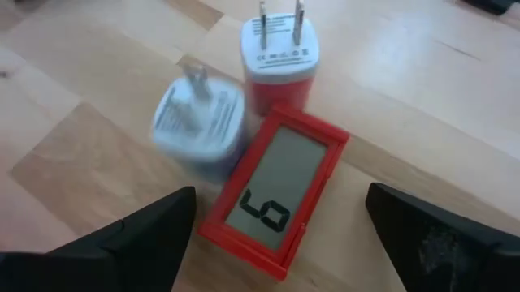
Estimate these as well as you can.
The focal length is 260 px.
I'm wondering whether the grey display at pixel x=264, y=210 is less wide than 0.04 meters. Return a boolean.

True

